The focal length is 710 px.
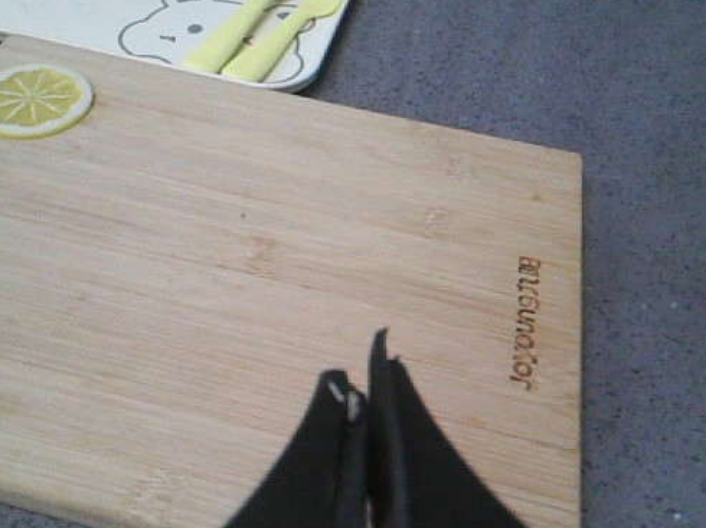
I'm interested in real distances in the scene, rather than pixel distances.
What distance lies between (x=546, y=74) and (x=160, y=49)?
0.807 feet

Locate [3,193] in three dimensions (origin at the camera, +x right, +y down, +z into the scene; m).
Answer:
(-0.159, -0.032, 0.323)

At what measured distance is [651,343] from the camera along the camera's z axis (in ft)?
1.07

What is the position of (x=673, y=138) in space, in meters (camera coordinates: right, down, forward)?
(0.192, -0.075, 0.426)

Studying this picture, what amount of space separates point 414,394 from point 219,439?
0.17 metres

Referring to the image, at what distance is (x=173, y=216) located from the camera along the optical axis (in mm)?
323

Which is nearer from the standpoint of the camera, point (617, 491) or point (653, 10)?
point (617, 491)

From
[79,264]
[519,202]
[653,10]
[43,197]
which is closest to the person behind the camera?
[79,264]

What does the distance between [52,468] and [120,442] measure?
2.3cm

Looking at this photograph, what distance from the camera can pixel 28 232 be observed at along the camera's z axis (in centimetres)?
31.0

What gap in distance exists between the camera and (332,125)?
37.5 cm

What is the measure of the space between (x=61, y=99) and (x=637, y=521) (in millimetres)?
325

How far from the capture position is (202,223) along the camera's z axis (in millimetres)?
322

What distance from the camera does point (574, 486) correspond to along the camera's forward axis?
10.18 inches

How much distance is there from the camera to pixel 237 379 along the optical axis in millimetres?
274

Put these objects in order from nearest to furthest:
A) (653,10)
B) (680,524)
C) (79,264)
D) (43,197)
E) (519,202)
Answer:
1. (680,524)
2. (79,264)
3. (43,197)
4. (519,202)
5. (653,10)

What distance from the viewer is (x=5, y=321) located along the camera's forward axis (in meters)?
0.28

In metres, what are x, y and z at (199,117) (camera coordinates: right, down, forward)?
(-0.081, -0.077, 0.369)

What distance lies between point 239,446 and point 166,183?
0.457ft

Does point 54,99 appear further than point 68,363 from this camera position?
Yes

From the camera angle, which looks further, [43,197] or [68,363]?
[43,197]

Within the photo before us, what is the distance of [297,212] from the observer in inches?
13.09

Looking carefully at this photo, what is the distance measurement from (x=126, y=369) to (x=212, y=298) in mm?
45
